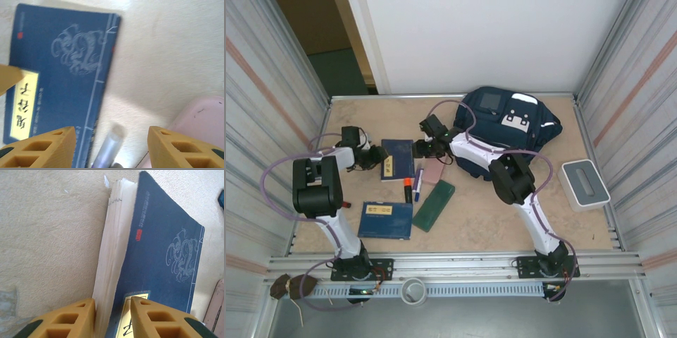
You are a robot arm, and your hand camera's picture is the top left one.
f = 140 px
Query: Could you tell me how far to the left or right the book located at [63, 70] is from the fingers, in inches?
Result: 2.2 in left.
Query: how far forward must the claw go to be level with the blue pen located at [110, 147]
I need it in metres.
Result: 0.022 m.
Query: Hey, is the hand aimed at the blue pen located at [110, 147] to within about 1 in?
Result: No.
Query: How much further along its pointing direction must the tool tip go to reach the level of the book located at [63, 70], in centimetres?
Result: 7.7 cm.
